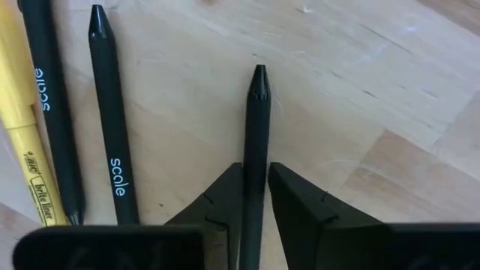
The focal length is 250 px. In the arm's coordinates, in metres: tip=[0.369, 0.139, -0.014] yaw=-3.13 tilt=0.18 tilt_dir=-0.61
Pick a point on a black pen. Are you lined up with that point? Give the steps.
Black pen: at (256, 142)
Going straight down, the gripper lands at: (261, 176)
Error right in the picture ~ -0.003 m
Error up in the picture ~ 0.017 m
Picture right, in the arm's axes = (cos(yaw), sin(yaw)) = (cos(-3.13), sin(-3.13)) = (-1.000, -0.012)
Picture up, in the arm's axes = (-sin(yaw), cos(yaw)) = (0.012, -1.000)
Move = error right * picture right + error up * picture up = -0.003 * (-1.000, -0.012) + 0.017 * (0.012, -1.000) = (0.003, -0.017) m
New position = tip + move = (0.369, 0.139) + (0.003, -0.017) = (0.372, 0.122) m
Length of the move = sqrt(0.003**2 + (-0.017)**2) = 0.017 m
Lined up (within 0.02 m)? 0.017 < 0.02, so yes
